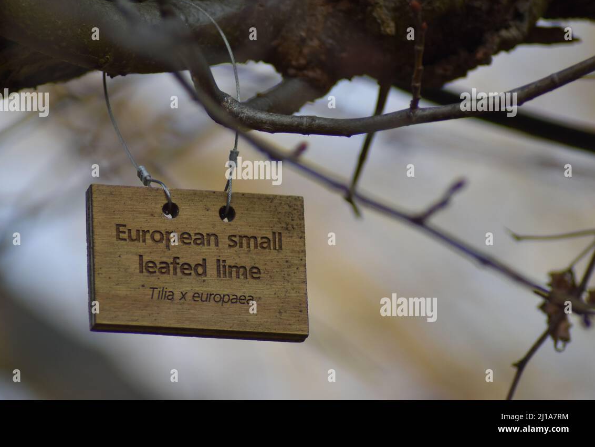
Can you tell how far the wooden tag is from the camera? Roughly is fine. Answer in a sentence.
From the lens, the wooden tag is about 54 centimeters away.
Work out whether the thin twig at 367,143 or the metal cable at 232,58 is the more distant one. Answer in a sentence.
Seen from the camera, of the thin twig at 367,143 and the metal cable at 232,58 the further one is the thin twig.
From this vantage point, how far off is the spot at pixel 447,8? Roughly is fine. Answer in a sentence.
Relative to the camera, the spot at pixel 447,8 sits at a depth of 59 centimeters.
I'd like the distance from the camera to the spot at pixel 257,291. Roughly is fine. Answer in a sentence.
The spot at pixel 257,291 lies at roughly 55 centimeters from the camera.
